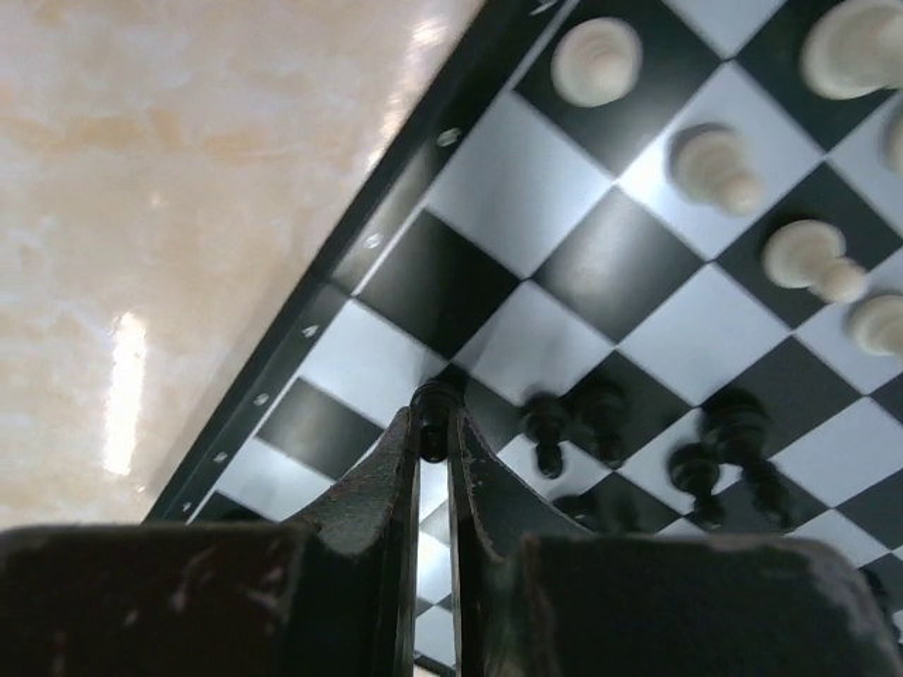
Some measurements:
will need to grip the white pawn at pixel 804,254, how wide is it
In cm, please. Answer: 2.1 centimetres
